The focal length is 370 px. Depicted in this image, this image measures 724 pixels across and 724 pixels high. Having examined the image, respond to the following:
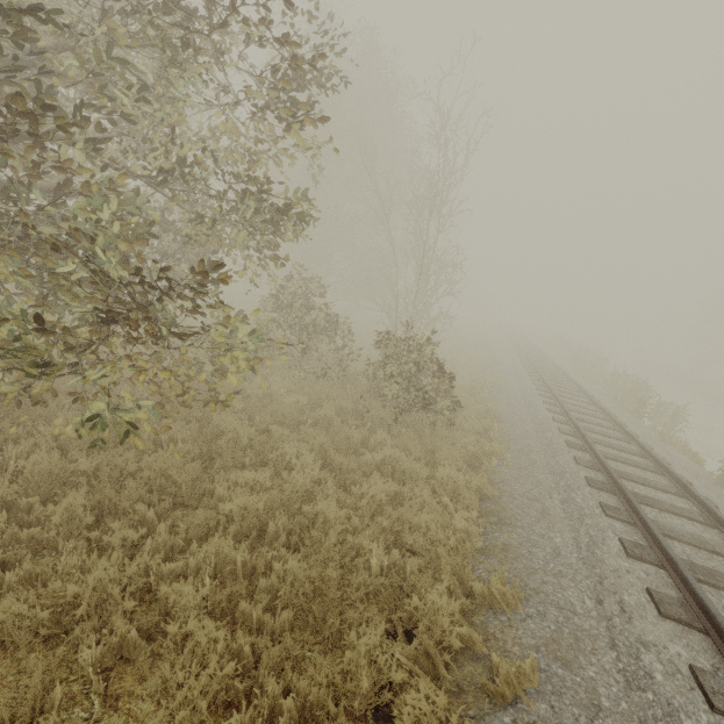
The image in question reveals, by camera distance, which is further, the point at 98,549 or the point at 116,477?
the point at 116,477

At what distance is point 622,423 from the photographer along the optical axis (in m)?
11.0

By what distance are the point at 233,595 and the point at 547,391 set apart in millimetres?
13301

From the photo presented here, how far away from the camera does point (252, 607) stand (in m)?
3.68

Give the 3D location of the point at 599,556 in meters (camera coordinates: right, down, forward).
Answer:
(3.14, 2.56, 4.90)

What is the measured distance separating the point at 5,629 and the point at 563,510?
686 centimetres

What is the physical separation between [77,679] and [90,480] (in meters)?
2.61

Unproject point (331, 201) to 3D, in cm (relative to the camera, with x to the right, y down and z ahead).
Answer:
(-175, -928, 2142)

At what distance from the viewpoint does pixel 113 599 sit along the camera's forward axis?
324cm

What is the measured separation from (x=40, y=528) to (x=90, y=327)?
87.3 inches

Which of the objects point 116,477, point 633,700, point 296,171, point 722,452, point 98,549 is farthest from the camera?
point 296,171

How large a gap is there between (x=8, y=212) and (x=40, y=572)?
4.58 metres

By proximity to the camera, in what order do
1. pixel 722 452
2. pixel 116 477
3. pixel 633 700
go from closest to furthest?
pixel 633 700, pixel 116 477, pixel 722 452

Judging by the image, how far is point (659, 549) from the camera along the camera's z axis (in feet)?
16.7

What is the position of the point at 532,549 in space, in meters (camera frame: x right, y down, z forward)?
(2.26, 2.47, 4.91)

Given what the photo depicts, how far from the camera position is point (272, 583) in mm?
3974

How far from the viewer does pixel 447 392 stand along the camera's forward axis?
29.0ft

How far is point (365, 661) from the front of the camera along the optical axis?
317 centimetres

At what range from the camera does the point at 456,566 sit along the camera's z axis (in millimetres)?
4382

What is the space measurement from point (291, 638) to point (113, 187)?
5.31 metres

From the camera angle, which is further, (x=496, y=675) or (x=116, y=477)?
(x=116, y=477)

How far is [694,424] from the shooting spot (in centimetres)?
1908

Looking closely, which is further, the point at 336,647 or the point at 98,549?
the point at 98,549
